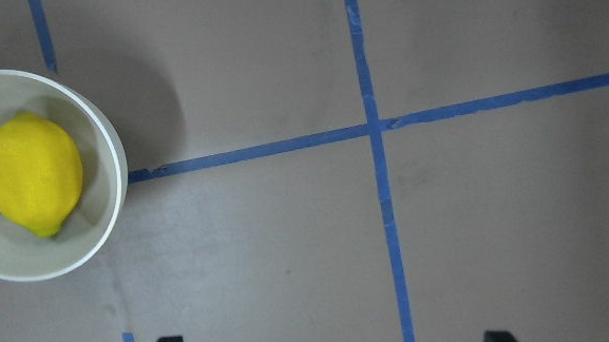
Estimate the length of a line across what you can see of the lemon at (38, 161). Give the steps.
Physical span ≈ 7.7 cm
Edge pixels: (4, 215), (61, 127)
Span in pixels = sqrt((61 - 4)^2 + (215 - 127)^2) = 105 px
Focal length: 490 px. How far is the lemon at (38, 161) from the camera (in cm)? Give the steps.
Depth = focal length * physical span / span in pixels = 490 * 7.7 / 105 = 35.9 cm
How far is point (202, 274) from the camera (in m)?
0.430
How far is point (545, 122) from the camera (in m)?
0.404
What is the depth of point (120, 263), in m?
0.429
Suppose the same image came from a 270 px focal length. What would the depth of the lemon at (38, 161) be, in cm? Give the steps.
Depth = focal length * physical span / span in pixels = 270 * 7.7 / 105 = 19.8 cm
